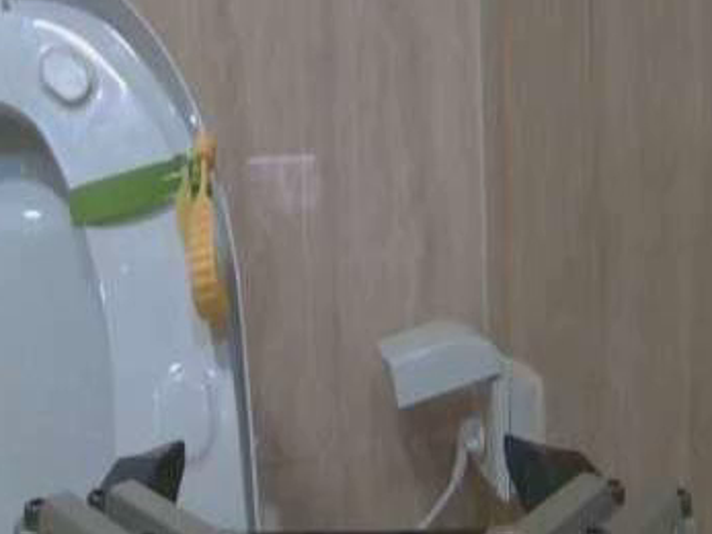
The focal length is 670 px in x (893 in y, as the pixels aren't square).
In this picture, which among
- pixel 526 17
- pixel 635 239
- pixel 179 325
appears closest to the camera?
pixel 179 325

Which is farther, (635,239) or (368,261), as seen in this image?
(368,261)

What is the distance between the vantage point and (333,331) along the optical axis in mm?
771

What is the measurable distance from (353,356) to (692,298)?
38.7cm

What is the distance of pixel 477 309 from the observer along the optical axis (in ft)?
2.61

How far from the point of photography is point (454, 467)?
0.77m

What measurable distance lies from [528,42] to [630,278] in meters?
0.26

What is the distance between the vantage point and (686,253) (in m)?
0.48

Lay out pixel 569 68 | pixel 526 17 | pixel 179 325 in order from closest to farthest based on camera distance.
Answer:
pixel 179 325 < pixel 569 68 < pixel 526 17

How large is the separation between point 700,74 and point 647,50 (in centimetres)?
6.6

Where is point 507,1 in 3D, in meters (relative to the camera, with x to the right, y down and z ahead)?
(0.174, -0.231, 0.775)

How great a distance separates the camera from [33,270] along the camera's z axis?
0.49m

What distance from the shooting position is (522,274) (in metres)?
0.76

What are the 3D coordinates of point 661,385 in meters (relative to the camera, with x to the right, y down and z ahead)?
(0.231, 0.067, 0.515)

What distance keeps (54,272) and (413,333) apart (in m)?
0.39

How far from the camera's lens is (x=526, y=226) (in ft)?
2.45

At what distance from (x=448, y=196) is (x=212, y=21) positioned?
31.7 cm

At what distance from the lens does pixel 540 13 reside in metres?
0.69

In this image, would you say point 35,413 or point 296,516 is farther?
point 296,516

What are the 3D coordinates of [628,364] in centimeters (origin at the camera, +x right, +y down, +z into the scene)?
(22.4, 6.0, 55.7)

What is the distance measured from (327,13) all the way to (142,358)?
462 mm

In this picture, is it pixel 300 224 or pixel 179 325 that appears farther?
pixel 300 224

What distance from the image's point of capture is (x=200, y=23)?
762 mm
